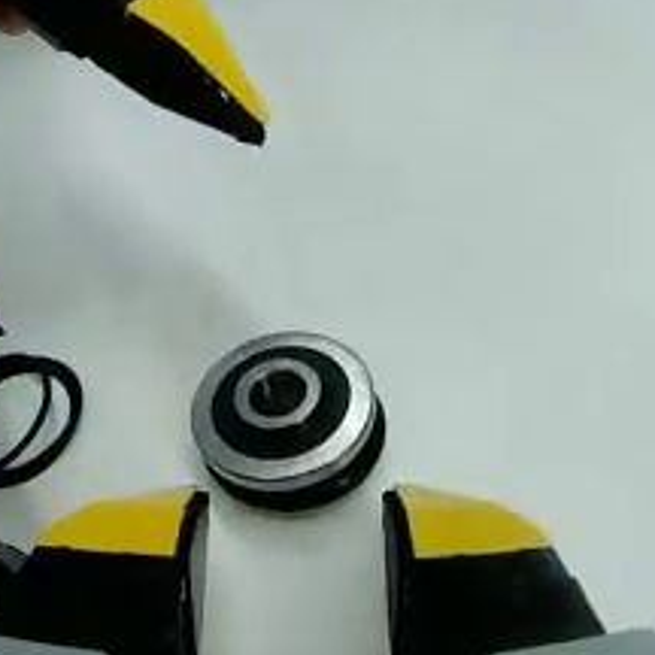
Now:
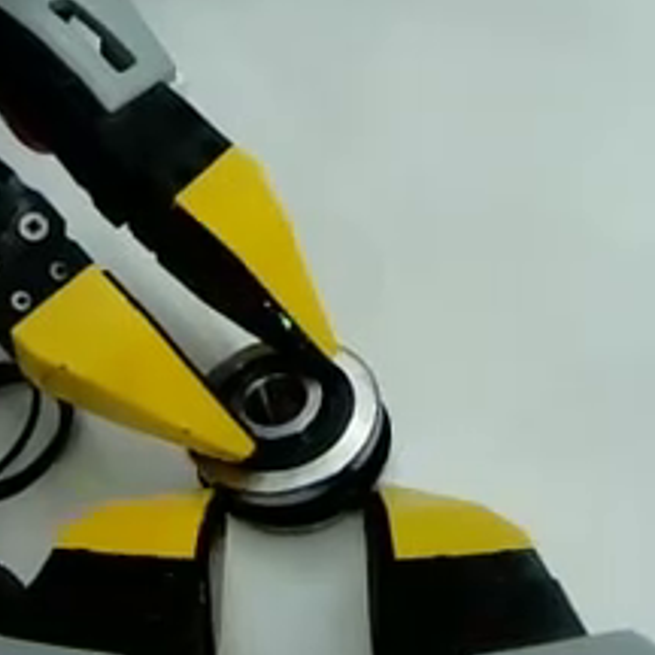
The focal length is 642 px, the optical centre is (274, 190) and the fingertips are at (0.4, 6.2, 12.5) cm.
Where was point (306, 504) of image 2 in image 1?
[303, 490]
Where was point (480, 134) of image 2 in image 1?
[476, 134]
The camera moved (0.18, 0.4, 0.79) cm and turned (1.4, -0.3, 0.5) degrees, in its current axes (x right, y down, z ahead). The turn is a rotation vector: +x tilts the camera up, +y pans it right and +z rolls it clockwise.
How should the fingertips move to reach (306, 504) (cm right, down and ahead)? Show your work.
In image 1: (303, 490)
Lens distortion: too large to triangulate
Depth: about 11.6 cm
Right of the camera: about 0.6 cm
Down from the camera: about 6.2 cm
From the fingertips = (right, down, depth) - fingertips = (0.6, 6.2, 11.6) - (0.4, 6.2, 12.5) = (0.2, 0.0, -0.9) cm
Between the fingers? yes
